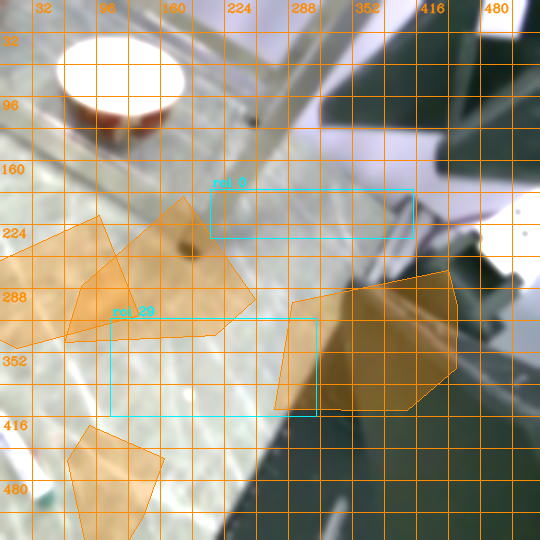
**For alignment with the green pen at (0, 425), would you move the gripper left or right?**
left

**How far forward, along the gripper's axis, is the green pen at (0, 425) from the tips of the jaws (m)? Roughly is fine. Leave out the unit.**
0.08

